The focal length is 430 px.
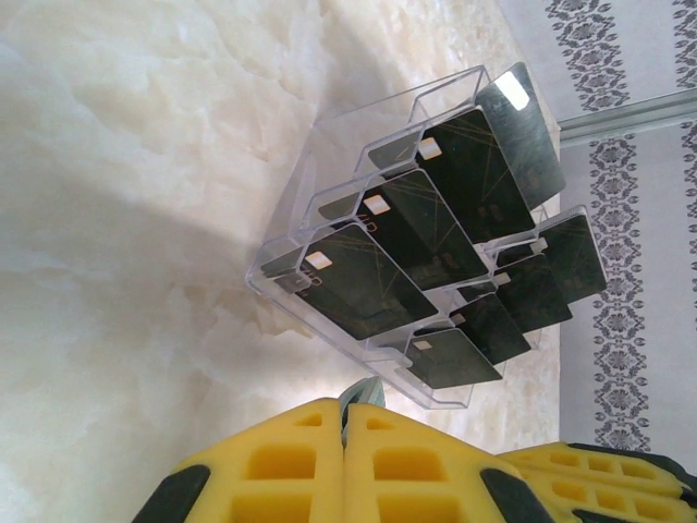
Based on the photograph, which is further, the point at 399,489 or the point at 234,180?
the point at 234,180

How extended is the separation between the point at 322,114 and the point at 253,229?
0.292 ft

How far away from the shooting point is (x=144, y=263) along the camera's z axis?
162mm

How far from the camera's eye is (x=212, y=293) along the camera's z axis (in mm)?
185

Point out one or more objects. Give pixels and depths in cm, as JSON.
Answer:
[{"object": "tray", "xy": [292, 208], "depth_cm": 20.8}, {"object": "cards", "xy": [359, 278], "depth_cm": 20.9}]

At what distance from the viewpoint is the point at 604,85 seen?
689mm

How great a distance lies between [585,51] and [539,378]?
18.83 inches

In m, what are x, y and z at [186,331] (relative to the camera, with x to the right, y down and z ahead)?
(-0.063, 0.027, 0.174)

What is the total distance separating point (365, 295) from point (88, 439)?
13.1 cm

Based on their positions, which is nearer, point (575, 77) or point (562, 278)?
point (562, 278)

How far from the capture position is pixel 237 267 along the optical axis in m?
0.196

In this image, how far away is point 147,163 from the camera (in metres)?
0.165

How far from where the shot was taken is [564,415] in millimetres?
676

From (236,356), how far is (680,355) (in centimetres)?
69.2

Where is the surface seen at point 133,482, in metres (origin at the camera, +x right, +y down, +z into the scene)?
(-0.076, 0.079, 0.154)

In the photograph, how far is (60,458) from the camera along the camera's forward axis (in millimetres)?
137

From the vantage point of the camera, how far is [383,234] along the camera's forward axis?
21.2 centimetres
